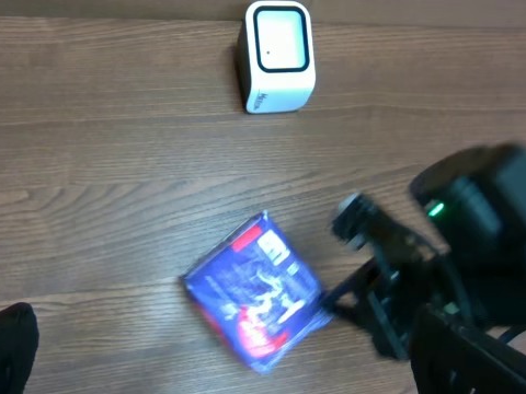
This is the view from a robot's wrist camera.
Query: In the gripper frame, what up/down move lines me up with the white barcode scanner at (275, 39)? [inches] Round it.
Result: Up by 2 in
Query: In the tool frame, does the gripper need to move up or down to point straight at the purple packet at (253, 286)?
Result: Down
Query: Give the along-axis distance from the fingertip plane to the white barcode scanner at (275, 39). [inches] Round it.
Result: About 17 in
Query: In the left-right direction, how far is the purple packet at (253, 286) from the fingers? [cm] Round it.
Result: Right by 4 cm
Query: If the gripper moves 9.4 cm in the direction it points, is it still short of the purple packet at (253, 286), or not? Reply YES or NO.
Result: YES
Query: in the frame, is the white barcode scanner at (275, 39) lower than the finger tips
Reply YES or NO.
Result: NO
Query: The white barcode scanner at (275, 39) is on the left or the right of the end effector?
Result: Right
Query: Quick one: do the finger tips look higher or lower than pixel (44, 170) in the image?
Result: Lower
